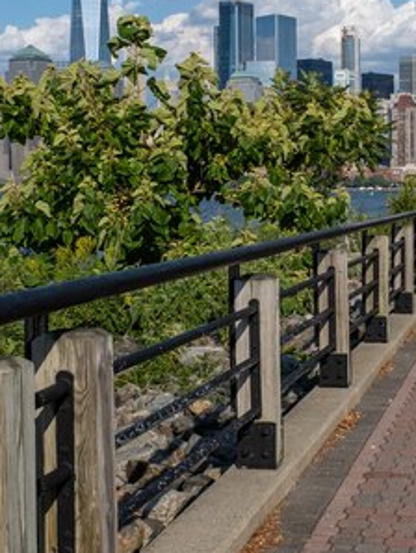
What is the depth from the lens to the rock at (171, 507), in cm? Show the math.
Edge pixels: (187, 491), (154, 528)
Actual size across the line of sight ≈ 24.4 cm
Size in pixels = √((187 - 154)² + (528 - 491)²) = 50 px
Focal length ≈ 1200 px
Distance from the camera = focal length · actual size / size in pixels = 1200 · 24.4 / 50 = 585.6 cm
